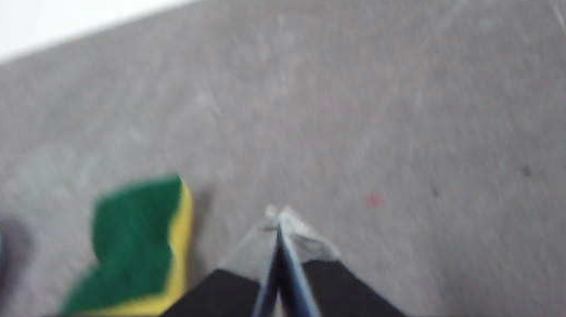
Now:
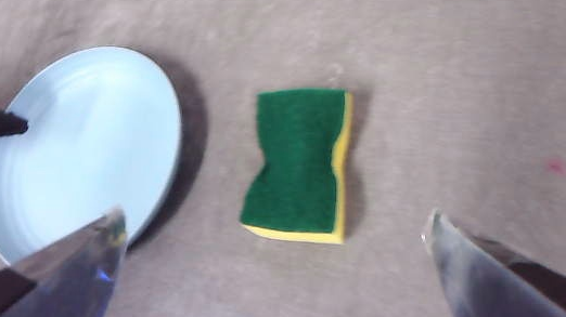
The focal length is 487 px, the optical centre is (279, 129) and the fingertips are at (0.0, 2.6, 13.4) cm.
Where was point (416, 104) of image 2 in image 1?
[252, 190]
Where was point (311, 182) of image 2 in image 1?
[142, 255]
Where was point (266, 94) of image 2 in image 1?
[102, 199]
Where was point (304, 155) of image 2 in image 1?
[137, 235]
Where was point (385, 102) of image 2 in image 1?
[224, 196]
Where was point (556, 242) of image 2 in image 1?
[388, 258]
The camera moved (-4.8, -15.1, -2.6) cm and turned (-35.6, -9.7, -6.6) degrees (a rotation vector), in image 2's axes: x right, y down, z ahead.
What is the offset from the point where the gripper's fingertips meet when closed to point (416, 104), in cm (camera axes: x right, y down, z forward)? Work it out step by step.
Same point in image 1: (252, 190)
Lens distortion: small
Corrected for the turn = (252, 190) rotated by (35.6, 9.7, 6.6) degrees = (351, -134)
Disparity in y = -134 - 104 = -238 px
Pixels from centre = -134 - 129 = -263 px
Depth = (focal length · move down - pixels from centre · move ahead) / disparity = (487 · (-15.1) - (-263) · (-2.6)) / (-238) = (-7353.7 - 683.8) / (-238) = -8037.5 / (-238) = 33.8 cm
Right of the camera = (x - centre x) · depth / focal length = (416 - 279) · 33.8 / 487 = 9.5 cm
Down from the camera = (y - centre y) · depth / focal length = (104 - 129) · 33.8 / 487 = -1.7 cm
From the fingertips = (right, down, depth) - fingertips = (9.5, -1.7, 33.8) - (0.0, 2.6, 13.4) = (9.5, -4.3, 20.4) cm
Would closing now pinch that exact spot? no
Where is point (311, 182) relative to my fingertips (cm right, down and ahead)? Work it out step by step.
Same point in image 1: (142, 255)
Lens distortion: small
Corrected for the turn = (142, 255) rotated by (35.6, 9.7, 6.6) degrees = (231, -70)
Disparity in y = -70 - 182 = -252 px
Pixels from centre = -70 - 129 = -199 px
Depth = (focal length · move down - pixels from centre · move ahead) / disparity = (487 · (-15.1) - (-199) · (-2.6)) / (-252) = (-7353.7 - 517.4) / (-252) = -7871.1 / (-252) = 31.2 cm
Right of the camera = (x - centre x) · depth / focal length = (311 - 279) · 31.2 / 487 = 2.1 cm
Down from the camera = (y - centre y) · depth / focal length = (182 - 129) · 31.2 / 487 = 3.4 cm
From the fingertips = (right, down, depth) - fingertips = (2.1, 3.4, 31.2) - (0.0, 2.6, 13.4) = (2.1, 0.8, 17.8) cm
Would closing now pinch that exact spot? no
